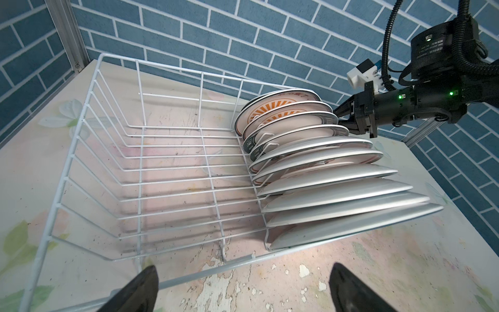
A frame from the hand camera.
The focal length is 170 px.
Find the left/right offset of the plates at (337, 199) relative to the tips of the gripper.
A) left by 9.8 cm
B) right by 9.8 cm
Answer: B
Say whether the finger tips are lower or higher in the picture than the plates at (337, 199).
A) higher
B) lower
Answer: B
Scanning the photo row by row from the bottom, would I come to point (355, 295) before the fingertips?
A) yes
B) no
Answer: A
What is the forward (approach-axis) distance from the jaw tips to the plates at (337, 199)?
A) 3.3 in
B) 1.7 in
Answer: A
